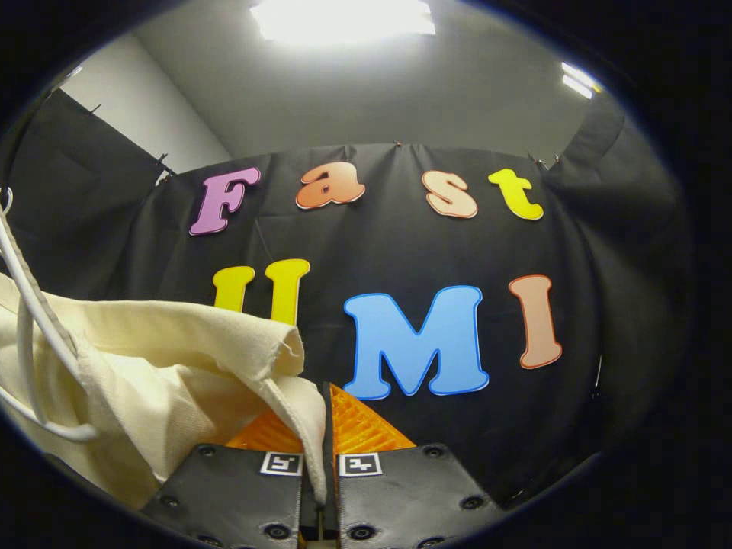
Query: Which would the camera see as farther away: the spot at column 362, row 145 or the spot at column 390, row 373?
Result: The farther one is the spot at column 362, row 145.
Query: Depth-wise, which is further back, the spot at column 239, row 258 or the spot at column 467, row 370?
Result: The spot at column 239, row 258 is further.
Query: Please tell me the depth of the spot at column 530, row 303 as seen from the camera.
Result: It's about 54.2cm away.
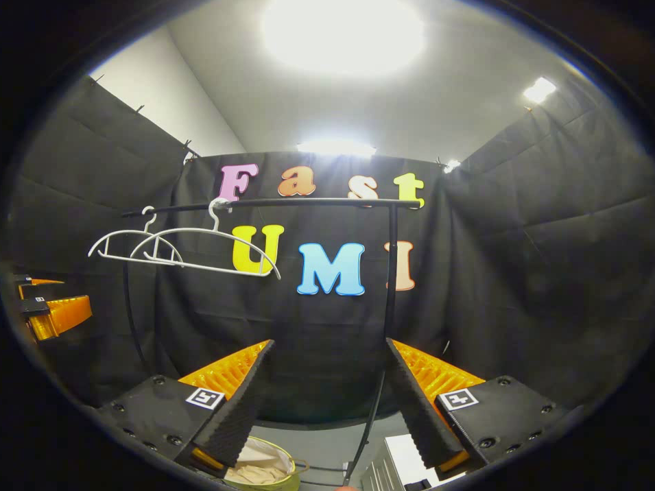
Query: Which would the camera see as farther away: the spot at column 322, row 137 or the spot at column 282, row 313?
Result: The farther one is the spot at column 322, row 137.
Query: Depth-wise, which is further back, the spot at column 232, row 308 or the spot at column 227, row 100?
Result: The spot at column 227, row 100 is further.
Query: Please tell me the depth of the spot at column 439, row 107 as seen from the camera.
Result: It's about 184.6cm away.
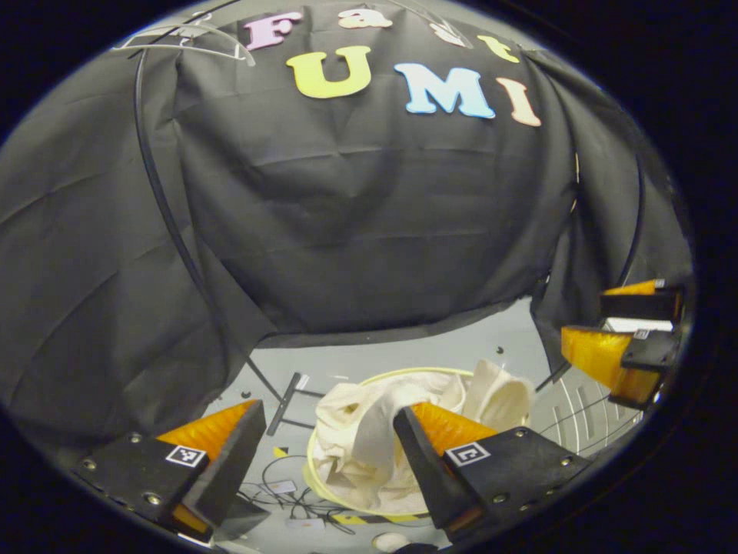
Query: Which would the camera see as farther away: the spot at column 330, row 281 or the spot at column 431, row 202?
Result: The farther one is the spot at column 330, row 281.
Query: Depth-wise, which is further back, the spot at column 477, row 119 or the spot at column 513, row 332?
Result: The spot at column 513, row 332 is further.
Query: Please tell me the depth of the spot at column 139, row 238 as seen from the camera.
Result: It's about 55.3cm away.
